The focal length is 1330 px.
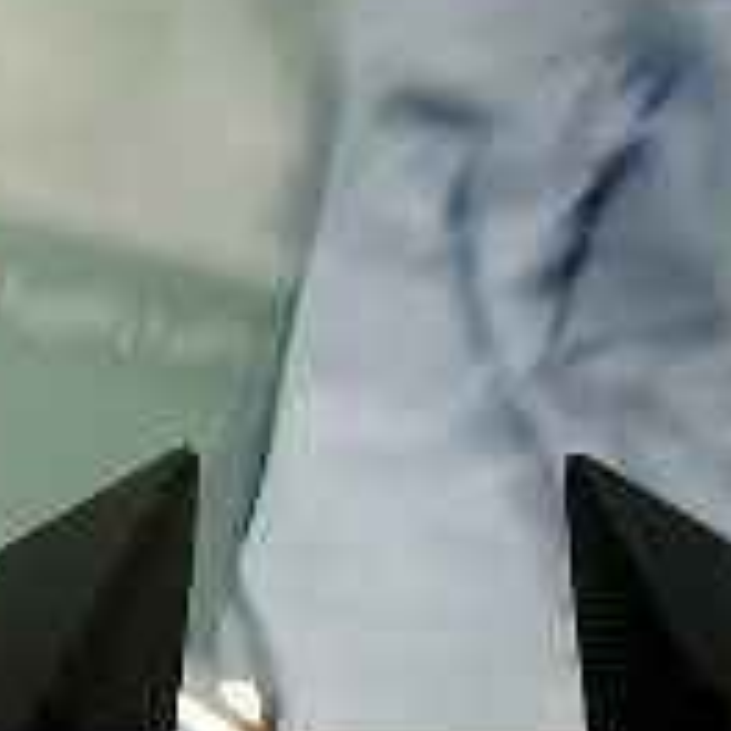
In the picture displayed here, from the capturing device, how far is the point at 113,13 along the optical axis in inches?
10.18

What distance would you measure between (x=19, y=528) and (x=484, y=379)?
0.138 meters

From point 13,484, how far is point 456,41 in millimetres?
145

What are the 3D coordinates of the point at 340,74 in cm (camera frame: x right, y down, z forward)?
(-0.6, -6.6, 29.9)

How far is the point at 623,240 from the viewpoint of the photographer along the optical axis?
38.5 cm

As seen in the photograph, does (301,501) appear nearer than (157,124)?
No

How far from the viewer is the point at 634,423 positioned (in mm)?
424

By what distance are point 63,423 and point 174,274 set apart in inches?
1.56

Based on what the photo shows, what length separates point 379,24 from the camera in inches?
11.86

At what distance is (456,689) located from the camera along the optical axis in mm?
417

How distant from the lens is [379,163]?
1.037ft

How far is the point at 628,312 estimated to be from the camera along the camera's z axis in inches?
15.76

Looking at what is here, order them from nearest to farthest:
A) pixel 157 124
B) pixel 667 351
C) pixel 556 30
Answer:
pixel 157 124 < pixel 556 30 < pixel 667 351

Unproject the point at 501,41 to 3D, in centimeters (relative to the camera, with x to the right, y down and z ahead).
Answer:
(3.4, -8.1, 32.7)

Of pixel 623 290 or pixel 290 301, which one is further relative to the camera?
pixel 623 290

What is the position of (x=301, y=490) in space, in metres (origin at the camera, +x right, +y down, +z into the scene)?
(-0.016, 0.031, 0.340)

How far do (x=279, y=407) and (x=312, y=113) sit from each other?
0.072 metres

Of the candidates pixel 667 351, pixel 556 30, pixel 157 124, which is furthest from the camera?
pixel 667 351

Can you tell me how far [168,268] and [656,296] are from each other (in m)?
0.176

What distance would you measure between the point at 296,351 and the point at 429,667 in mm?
129

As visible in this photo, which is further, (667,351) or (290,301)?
(667,351)

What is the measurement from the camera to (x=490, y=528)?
396mm

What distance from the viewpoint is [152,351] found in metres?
0.294
